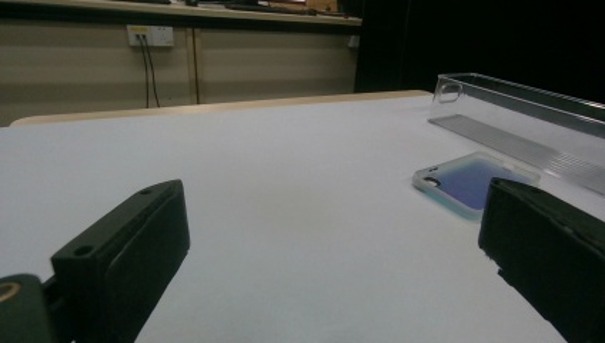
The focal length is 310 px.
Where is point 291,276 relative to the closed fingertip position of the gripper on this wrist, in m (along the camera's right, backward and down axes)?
(-0.017, -0.089, 0.061)

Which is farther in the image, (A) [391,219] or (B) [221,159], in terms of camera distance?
(B) [221,159]

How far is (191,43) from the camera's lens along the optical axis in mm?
1388

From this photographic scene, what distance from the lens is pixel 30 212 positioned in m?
0.231

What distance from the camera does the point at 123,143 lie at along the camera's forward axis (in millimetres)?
333

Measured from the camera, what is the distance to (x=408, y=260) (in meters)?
0.223

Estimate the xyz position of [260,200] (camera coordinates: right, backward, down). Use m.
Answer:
(-0.037, -0.271, 0.025)

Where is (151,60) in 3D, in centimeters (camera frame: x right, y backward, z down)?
(-65.1, -132.9, -47.8)

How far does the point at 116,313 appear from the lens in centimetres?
6.0

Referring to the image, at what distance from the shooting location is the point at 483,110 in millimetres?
421

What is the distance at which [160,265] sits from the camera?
7.6 centimetres

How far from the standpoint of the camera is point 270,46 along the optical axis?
5.248 ft

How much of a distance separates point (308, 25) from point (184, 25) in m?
0.493

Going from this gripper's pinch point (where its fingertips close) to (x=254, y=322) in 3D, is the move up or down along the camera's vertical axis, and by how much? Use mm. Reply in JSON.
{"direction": "down", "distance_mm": 76}

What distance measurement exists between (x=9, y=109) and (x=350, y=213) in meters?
1.459

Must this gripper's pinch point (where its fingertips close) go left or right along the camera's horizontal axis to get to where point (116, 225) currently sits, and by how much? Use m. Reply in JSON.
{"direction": "left", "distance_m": 0.050}

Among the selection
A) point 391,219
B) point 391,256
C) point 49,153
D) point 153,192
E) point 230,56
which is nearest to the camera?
point 153,192

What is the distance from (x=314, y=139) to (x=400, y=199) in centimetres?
14.4

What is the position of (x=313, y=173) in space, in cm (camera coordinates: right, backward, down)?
(1.1, -32.0, 0.2)

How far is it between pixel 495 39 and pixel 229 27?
0.959 m

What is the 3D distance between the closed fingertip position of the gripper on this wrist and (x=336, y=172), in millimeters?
215

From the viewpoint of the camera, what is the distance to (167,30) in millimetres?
1288

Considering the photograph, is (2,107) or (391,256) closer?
(391,256)

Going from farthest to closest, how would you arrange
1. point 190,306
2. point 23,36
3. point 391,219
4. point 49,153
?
point 23,36, point 49,153, point 391,219, point 190,306

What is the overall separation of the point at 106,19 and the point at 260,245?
1.134 metres

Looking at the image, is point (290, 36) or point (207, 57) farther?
point (290, 36)

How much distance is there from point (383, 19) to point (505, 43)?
0.520 m
